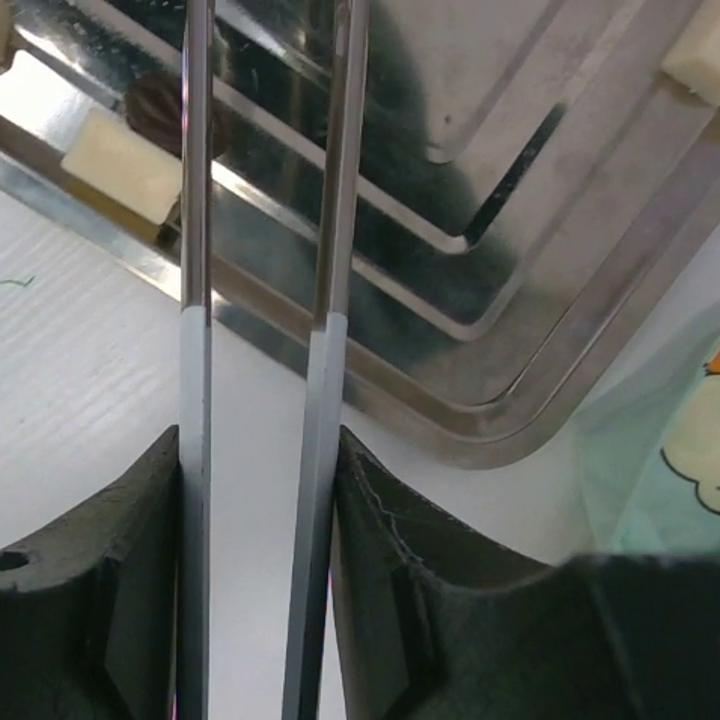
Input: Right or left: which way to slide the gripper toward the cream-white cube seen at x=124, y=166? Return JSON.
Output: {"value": "left"}
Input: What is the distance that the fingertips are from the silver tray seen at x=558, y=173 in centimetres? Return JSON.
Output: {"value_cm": 15.1}
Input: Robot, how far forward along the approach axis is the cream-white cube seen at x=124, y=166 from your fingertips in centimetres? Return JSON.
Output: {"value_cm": 9.5}
